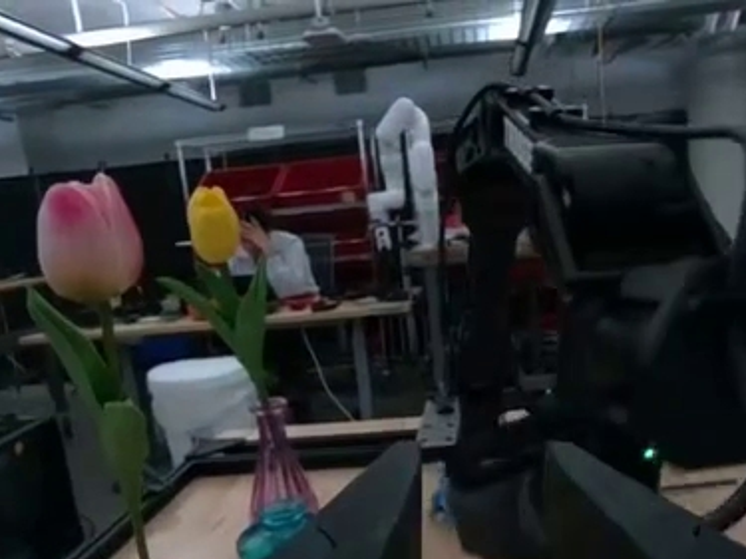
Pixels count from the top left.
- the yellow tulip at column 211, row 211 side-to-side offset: left: 0.172m
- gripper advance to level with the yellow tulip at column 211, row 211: 0.378m
